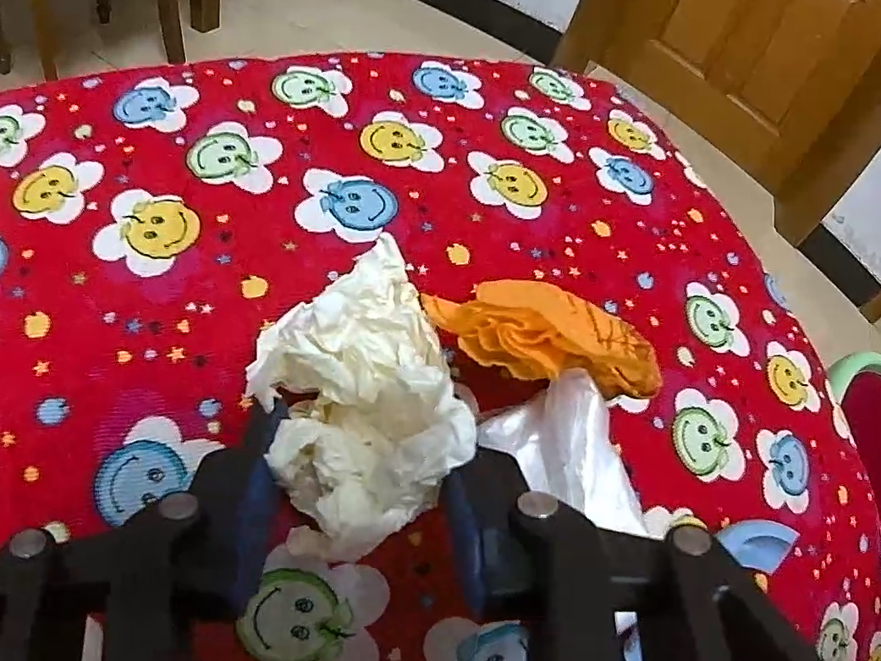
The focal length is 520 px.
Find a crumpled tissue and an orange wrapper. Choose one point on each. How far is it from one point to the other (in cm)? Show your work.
Crumpled tissue: at (363, 393), depth ≈ 9.9 cm
Orange wrapper: at (541, 338), depth ≈ 11.0 cm
Gap in the image plane ≈ 4.0 cm
Depth gap = 11.0 - 9.9 = 1.1 cm
Distance = √(gap in the image plane² + depth gap²) = √(4.0² + 1.1²) = 4.1 cm
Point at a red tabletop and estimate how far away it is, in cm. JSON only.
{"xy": [33, 308], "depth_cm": 14.3}
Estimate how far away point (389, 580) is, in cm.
11.4
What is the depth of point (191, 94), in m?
0.214
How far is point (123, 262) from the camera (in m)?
0.159
